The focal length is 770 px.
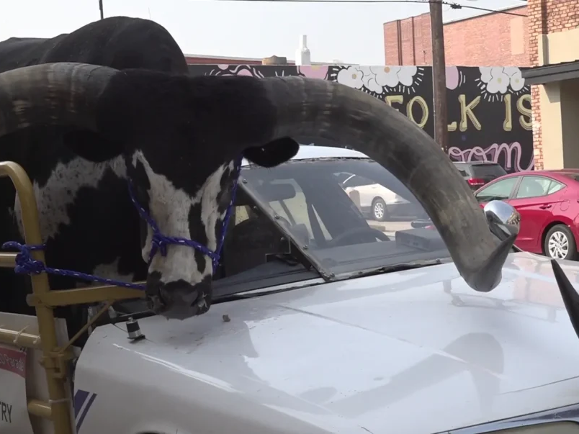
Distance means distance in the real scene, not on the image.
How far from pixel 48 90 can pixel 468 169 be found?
17.8 meters

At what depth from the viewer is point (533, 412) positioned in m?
2.13

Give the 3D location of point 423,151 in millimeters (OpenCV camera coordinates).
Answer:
(605, -296, 3498)

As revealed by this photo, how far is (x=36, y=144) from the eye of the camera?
175 inches

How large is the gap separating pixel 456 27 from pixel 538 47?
3023cm

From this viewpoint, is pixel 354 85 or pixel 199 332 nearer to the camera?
pixel 199 332

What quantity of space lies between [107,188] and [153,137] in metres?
0.90

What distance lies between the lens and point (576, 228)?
510 inches

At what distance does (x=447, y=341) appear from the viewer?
8.47 ft

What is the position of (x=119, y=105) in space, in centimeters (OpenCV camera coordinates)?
(-77, -50, 345)

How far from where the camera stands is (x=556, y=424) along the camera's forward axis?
2.12 meters

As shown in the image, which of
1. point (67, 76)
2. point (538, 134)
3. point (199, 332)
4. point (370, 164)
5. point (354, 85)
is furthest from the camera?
point (354, 85)

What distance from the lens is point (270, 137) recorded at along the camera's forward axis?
361 cm

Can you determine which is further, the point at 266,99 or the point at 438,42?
the point at 438,42

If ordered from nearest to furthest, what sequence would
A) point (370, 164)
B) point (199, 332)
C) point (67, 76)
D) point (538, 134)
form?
point (199, 332) < point (67, 76) < point (370, 164) < point (538, 134)

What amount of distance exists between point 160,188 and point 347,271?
95cm

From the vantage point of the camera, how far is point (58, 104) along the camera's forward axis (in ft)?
11.5

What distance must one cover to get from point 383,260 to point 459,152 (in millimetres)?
28031

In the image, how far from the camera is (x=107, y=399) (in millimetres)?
2746

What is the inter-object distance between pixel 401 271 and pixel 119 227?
1551 millimetres

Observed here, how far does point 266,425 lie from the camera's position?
85.2 inches

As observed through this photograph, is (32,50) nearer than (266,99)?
No

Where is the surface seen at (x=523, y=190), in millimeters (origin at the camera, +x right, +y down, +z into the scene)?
(4288, -488, 14269)
